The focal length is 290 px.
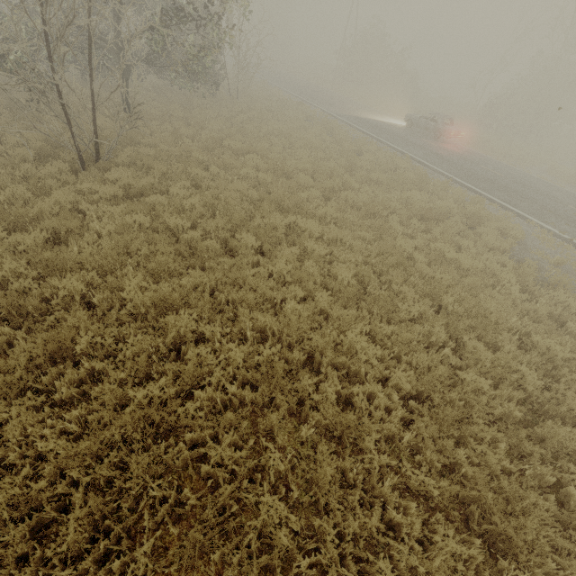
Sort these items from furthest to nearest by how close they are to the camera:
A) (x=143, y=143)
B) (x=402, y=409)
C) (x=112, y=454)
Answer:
(x=143, y=143)
(x=402, y=409)
(x=112, y=454)

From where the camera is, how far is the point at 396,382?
498 cm

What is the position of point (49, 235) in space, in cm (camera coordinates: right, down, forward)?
(-504, -111, 608)

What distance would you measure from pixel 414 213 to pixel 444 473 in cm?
836

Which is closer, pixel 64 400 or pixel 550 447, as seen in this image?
pixel 64 400

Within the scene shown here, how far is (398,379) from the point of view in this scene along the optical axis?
4.96 meters

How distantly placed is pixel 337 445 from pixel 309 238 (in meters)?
4.81

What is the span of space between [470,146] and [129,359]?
26.5 metres

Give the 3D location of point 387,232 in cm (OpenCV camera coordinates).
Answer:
(293, -163, 848)

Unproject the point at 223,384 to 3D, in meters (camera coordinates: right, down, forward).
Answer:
(-1.04, 1.56, 4.64)

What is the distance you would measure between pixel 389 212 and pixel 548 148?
2552cm

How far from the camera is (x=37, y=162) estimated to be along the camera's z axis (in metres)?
9.01

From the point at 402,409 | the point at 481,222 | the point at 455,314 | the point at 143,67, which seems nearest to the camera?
the point at 402,409

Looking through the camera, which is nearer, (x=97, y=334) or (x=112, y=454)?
(x=112, y=454)

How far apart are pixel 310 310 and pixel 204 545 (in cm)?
370

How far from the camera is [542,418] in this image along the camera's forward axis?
15.5ft

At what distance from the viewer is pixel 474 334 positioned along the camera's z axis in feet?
19.9

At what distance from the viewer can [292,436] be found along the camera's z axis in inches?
168

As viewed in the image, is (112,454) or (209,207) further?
(209,207)

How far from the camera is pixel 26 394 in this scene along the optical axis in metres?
3.62

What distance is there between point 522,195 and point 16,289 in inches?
732

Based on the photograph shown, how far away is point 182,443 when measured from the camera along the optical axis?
12.0ft
